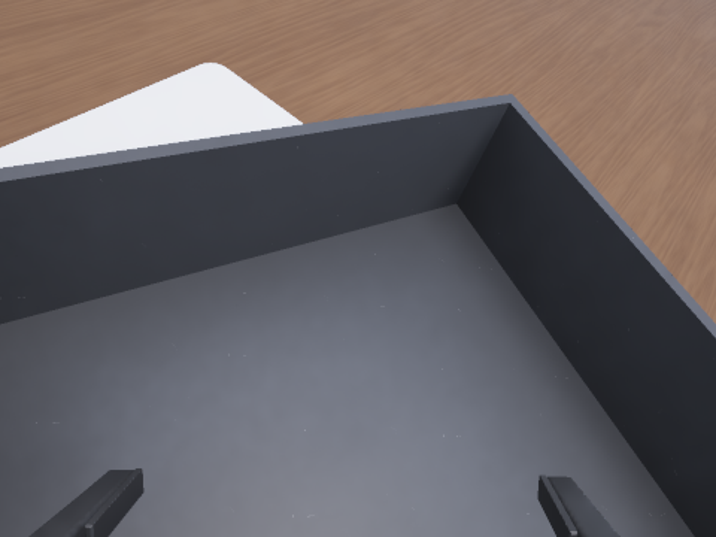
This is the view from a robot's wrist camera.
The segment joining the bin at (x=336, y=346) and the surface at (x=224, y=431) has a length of 6 centimetres.
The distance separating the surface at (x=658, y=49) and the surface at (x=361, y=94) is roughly 34 centimetres.
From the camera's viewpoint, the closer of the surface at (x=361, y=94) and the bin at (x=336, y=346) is the bin at (x=336, y=346).
